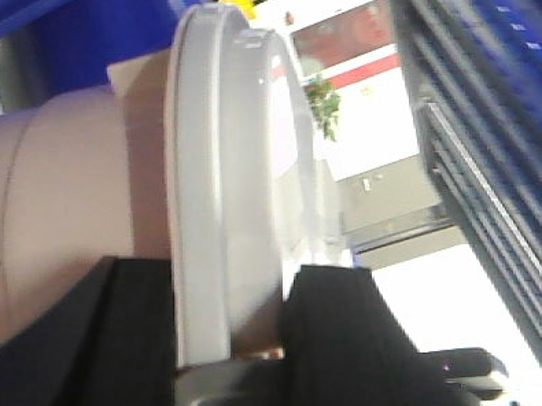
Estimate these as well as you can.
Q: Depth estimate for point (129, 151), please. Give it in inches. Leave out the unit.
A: 6.0
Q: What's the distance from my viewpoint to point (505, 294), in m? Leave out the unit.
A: 1.409
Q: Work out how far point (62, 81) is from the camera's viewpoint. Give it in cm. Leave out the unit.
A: 58.6
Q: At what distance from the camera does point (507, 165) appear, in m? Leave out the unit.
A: 1.090
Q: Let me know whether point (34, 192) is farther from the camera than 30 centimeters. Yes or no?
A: No
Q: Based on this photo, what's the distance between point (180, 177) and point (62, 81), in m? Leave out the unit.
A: 0.515
